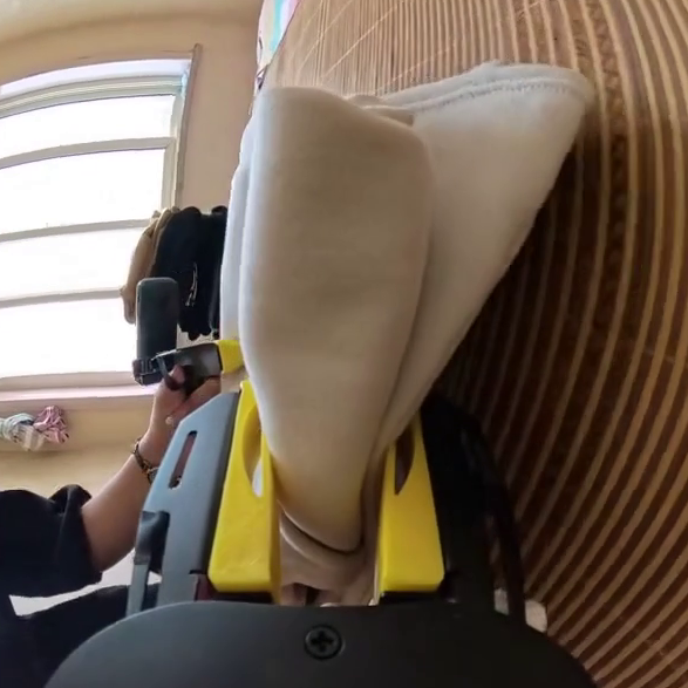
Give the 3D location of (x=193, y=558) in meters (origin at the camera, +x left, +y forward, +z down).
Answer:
(0.032, 0.055, 0.045)

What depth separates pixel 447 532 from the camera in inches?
2.52

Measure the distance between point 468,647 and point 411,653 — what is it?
1.0 cm

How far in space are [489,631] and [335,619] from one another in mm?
27

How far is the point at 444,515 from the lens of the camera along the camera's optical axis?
0.068m

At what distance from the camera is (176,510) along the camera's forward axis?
0.212 ft

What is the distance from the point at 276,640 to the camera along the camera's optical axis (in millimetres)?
37

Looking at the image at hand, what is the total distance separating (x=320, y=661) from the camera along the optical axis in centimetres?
3.5

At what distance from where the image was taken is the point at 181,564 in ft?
0.175

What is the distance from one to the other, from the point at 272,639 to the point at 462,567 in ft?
0.137

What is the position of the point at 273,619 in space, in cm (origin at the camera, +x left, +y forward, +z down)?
(1.1, 4.0, 4.5)

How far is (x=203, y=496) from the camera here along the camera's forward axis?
0.068 metres

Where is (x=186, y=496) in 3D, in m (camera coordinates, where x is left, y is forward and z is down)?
(0.038, 0.068, 0.037)

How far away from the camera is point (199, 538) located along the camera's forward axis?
0.059 metres

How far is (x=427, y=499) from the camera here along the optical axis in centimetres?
7.1

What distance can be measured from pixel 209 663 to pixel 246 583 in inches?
0.80

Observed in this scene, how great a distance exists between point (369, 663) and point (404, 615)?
0.010m
